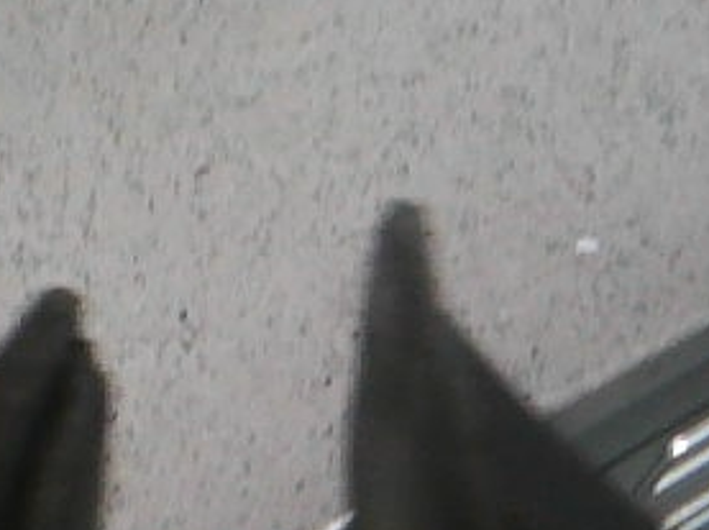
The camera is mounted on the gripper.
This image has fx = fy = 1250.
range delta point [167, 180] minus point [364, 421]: 8.0 inches
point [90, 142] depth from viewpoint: 13.4 inches
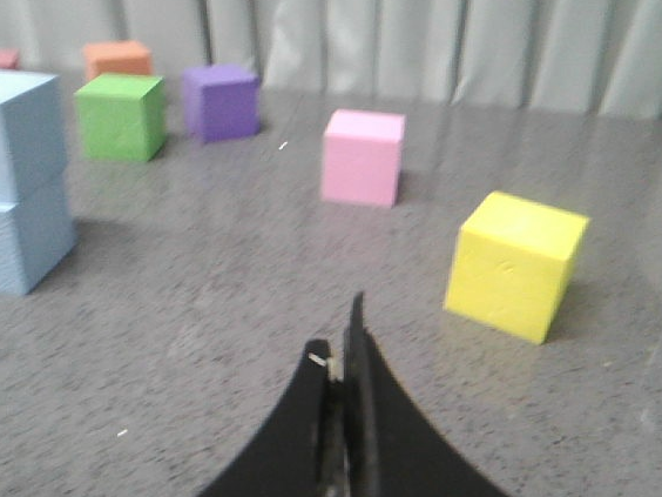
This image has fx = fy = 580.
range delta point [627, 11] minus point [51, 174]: 12.5 inches
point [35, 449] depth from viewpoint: 10.5 inches
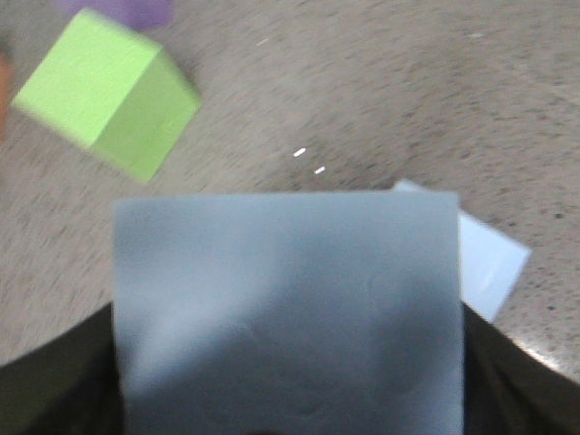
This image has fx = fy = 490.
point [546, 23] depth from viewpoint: 11.1 inches
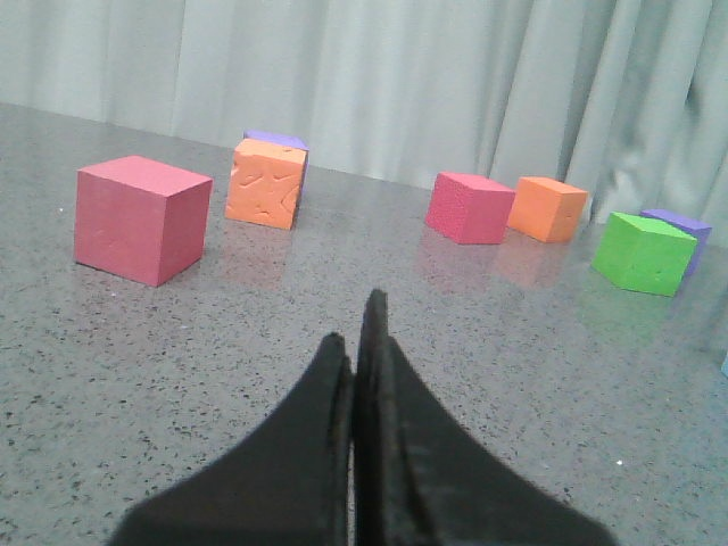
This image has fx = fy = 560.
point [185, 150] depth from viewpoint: 27.6 inches
